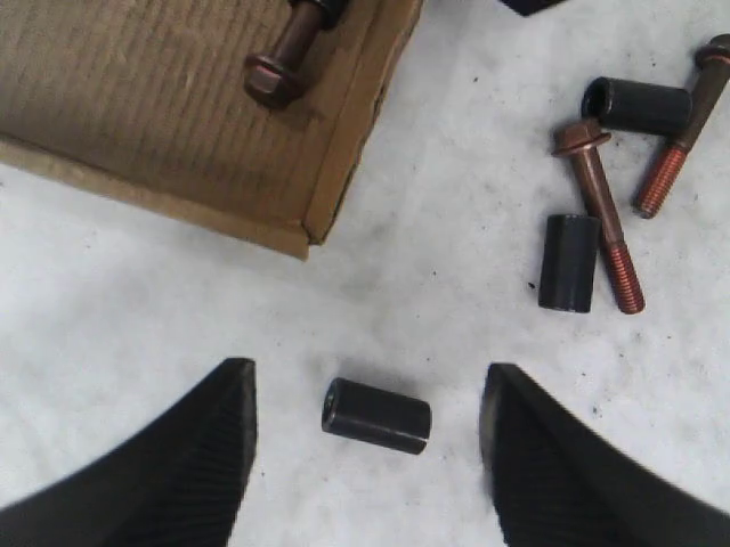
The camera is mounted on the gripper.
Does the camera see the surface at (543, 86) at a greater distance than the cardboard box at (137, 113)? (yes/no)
yes

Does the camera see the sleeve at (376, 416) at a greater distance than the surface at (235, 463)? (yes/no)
yes

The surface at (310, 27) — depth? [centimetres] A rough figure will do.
Close to 18 centimetres.

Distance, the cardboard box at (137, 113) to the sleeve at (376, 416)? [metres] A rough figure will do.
approx 0.12 metres

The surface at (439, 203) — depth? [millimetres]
The camera is 196 millimetres from the surface at (439, 203).

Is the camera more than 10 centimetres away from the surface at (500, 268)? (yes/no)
yes

